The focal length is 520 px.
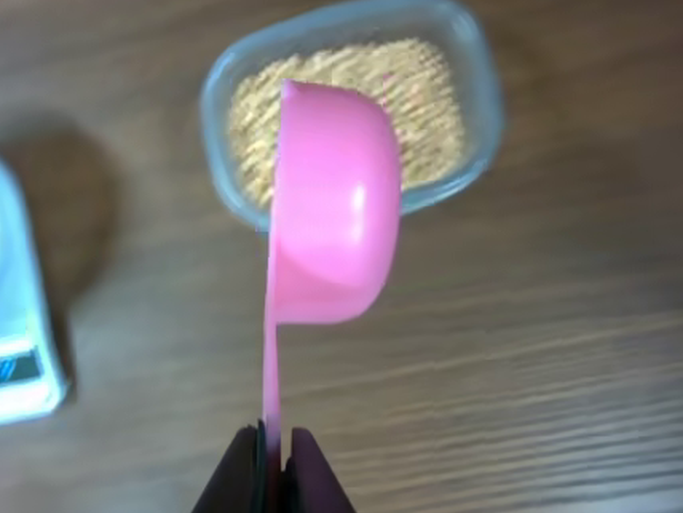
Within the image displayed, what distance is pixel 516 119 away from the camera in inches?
14.31

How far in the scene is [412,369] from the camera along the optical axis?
0.361m

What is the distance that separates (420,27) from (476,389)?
232 millimetres

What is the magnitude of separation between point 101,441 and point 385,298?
23.4cm

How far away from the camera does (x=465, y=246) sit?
362 mm

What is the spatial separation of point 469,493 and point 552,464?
0.188 feet

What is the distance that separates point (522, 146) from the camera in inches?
14.29

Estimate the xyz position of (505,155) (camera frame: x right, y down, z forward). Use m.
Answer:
(0.108, -0.067, 0.363)

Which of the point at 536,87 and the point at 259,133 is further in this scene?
the point at 536,87

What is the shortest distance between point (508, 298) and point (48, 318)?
33.1 centimetres

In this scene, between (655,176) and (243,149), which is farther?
(655,176)

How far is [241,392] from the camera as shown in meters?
0.362

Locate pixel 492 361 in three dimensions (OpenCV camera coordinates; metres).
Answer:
(0.099, 0.071, 0.360)

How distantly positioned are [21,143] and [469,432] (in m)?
0.389

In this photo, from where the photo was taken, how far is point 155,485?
0.361 m

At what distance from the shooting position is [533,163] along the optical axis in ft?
1.190

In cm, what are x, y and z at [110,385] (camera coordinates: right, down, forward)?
(-17.0, 9.6, 36.3)

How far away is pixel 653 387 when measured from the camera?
358mm

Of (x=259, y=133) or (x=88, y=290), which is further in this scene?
(x=88, y=290)

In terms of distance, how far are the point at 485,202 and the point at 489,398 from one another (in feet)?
0.432

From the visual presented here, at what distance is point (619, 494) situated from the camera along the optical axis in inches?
14.06
